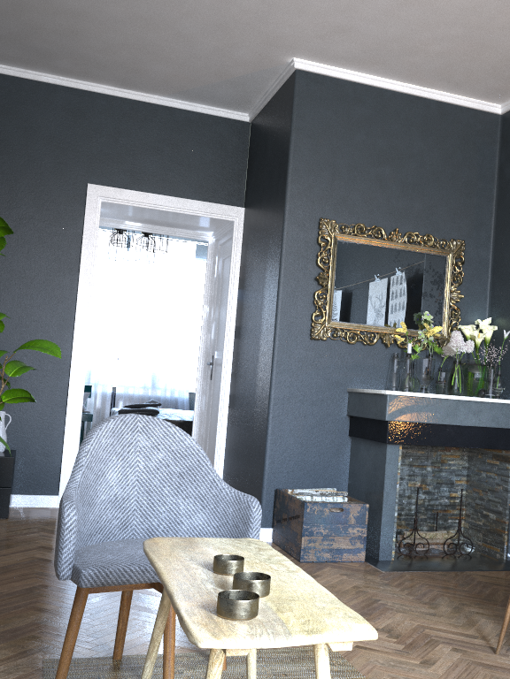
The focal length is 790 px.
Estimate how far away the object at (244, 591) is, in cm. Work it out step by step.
Edge pixels: (239, 555), (239, 620)
Real size ≈ 12.2 cm
Apparent size = 620 − 555 = 65 px
Distance from the camera = focal length × real size ÷ apparent size = 790 × 12.2 ÷ 65 = 148.3 cm
